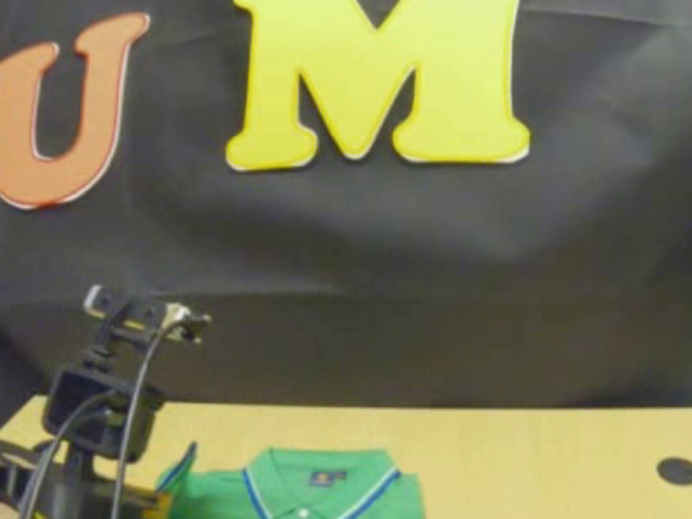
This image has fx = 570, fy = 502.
Input: From where this photo was taken, how far away is the spot at pixel (423, 240)?
A. 310 mm
B. 656 mm
C. 147 mm
Output: B. 656 mm
Input: Measure the spot at pixel (212, 262) to the spot at pixel (423, 240), straight line.
A. 274 mm
B. 858 mm
C. 485 mm
D. 1517 mm
Output: A. 274 mm
Input: Estimate depth: the spot at pixel (607, 350).
A. 642 mm
B. 330 mm
Output: A. 642 mm
